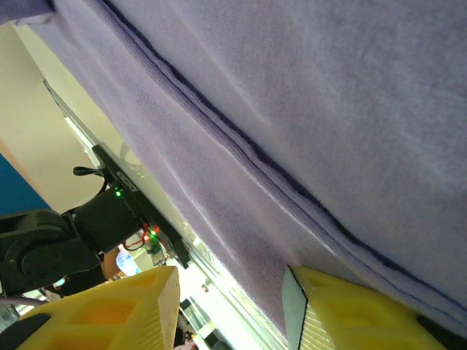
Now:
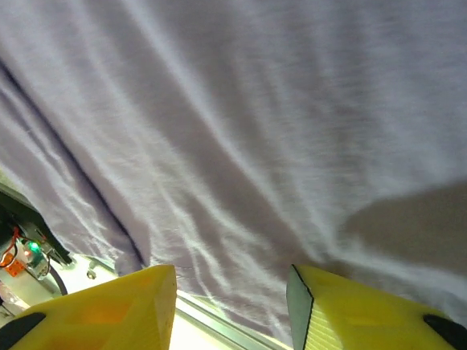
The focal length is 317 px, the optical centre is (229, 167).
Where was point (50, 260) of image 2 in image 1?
[167, 257]
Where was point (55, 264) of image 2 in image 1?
[170, 261]
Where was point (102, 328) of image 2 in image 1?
on the gripper
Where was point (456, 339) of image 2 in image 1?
on the gripper
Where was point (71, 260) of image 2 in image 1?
[187, 267]
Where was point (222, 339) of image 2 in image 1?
out of view
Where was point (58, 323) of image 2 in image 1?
on the gripper
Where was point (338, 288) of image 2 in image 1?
on the gripper
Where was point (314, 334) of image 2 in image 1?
on the gripper
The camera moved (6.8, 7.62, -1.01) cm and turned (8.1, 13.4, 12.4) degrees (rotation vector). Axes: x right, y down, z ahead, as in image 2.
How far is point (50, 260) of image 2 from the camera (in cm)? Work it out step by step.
Same point in image 1: (167, 257)
Lens distortion: small
Without the rotation = (167, 257) rotated by (-8.1, -13.4, -12.4) degrees = (109, 338)
Parallax in y = 338 − 260 = 78 px
Pixels from centre = 338 − 167 = 171 px
Depth = (focal length × move down − pixels from centre × move ahead) / parallax = (317 × 7.62 − 171 × (-1.01)) / 78 = (2415.54 − (-172.71)) / 78 = 2588.25 / 78 = 33.2 cm
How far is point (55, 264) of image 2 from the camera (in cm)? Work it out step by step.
Same point in image 1: (170, 261)
Lens distortion: small
Without the rotation = (170, 261) rotated by (-8.1, -13.4, -12.4) degrees = (113, 342)
Parallax in y = 342 − 264 = 78 px
Pixels from centre = 342 − 167 = 175 px
Depth = (focal length × move down − pixels from centre × move ahead) / parallax = (317 × 7.62 − 175 × (-1.01)) / 78 = (2415.54 − (-176.75)) / 78 = 2592.29 / 78 = 33.2 cm
